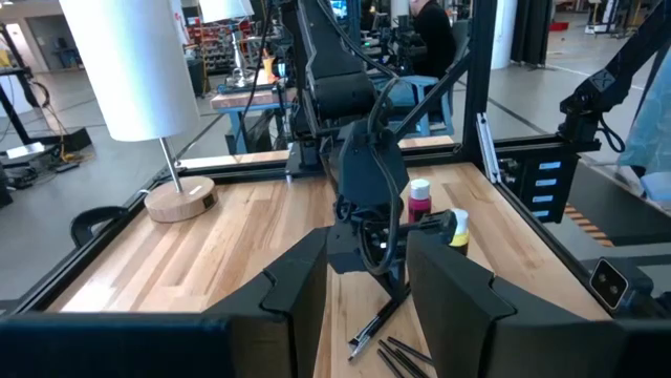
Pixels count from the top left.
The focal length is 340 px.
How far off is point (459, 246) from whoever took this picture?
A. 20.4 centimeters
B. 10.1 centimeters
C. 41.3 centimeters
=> C
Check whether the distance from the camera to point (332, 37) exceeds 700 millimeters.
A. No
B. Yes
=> A
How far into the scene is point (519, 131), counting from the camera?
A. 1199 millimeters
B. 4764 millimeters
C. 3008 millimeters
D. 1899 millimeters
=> C
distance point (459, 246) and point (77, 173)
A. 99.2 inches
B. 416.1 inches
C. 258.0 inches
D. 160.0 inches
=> D
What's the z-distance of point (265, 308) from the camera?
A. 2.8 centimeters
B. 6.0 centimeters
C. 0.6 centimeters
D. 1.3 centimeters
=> B
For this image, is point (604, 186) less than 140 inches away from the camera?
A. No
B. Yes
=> B
